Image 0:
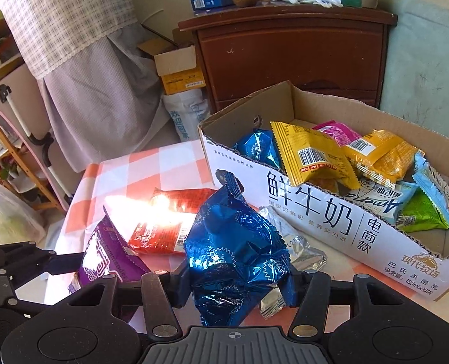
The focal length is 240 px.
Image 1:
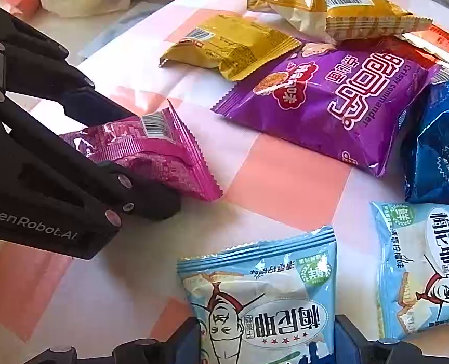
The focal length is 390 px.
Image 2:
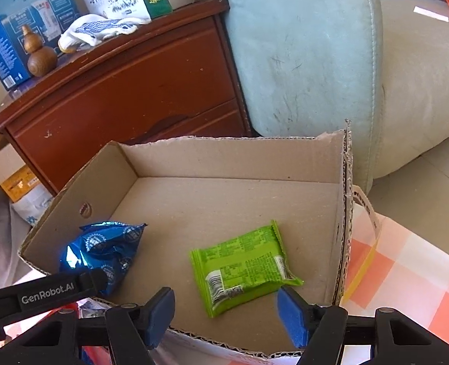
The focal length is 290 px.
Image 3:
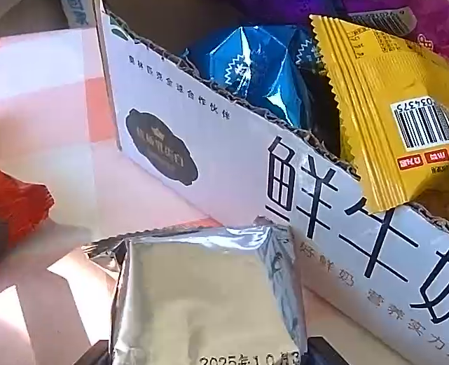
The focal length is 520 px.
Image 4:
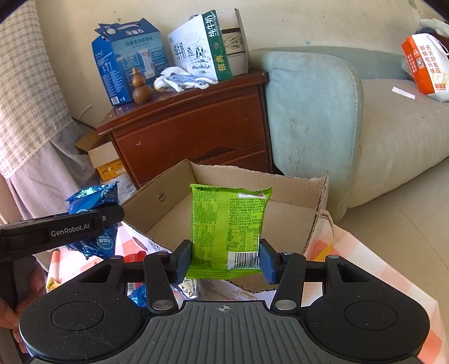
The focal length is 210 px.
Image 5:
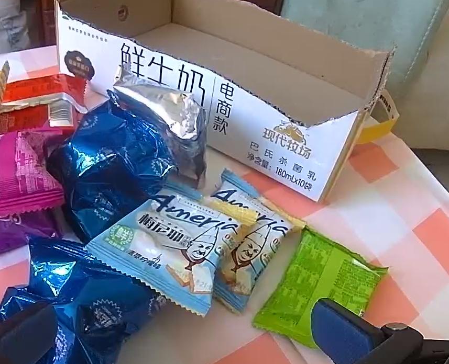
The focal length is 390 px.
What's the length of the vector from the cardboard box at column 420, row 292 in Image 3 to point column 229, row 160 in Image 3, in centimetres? 7.6 cm.
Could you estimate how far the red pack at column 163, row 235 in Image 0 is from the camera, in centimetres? 22.8 cm.
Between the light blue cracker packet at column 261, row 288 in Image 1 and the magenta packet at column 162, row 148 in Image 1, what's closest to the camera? The light blue cracker packet.
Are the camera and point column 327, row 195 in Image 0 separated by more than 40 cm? No.
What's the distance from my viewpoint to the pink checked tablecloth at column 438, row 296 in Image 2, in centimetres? 17.6 cm.
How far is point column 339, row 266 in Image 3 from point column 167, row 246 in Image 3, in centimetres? 5.9 cm.
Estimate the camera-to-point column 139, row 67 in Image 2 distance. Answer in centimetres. 47.0 cm.
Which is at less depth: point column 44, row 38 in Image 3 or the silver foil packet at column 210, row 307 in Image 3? The silver foil packet at column 210, row 307 in Image 3.
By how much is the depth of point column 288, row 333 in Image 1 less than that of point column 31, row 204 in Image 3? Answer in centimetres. 7.4 cm.
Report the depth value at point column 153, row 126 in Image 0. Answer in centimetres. 72.1 cm.
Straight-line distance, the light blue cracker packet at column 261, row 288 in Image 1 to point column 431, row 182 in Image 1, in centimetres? 10.3 cm.
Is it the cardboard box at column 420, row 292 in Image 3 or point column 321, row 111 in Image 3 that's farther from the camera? Point column 321, row 111 in Image 3.
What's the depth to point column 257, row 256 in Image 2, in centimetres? 23.4 cm.
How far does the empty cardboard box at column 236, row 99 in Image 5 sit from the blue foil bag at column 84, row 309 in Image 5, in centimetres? 17.7 cm.
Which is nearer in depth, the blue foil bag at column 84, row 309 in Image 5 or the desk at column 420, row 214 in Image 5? The blue foil bag.
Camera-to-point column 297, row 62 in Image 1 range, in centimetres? 22.1 cm.
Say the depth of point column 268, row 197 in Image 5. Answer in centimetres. 29.7 cm.
